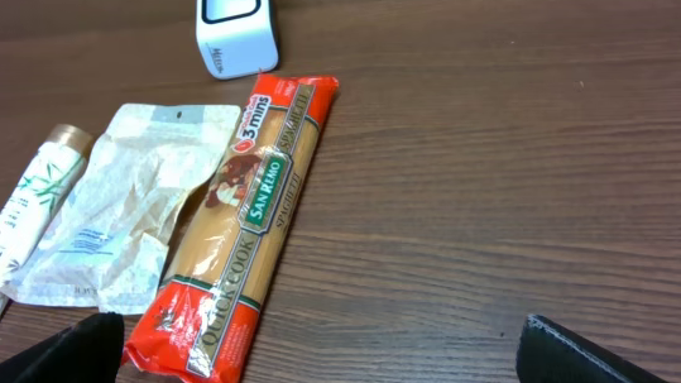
In camera coordinates, the surface at (447,240) has a depth of 31.4 centimetres.
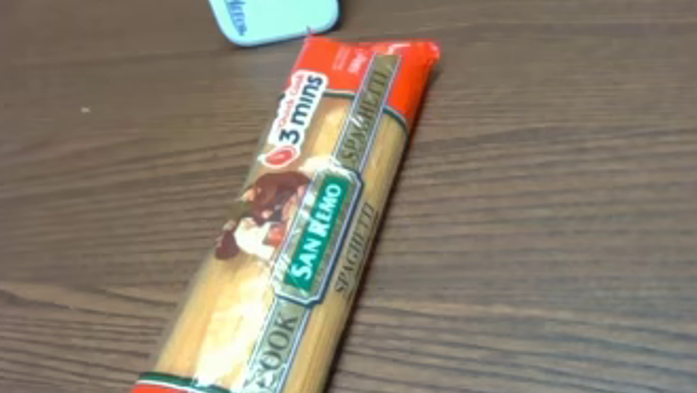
In camera coordinates, the surface at (62,170) has a depth of 48.1 centimetres.
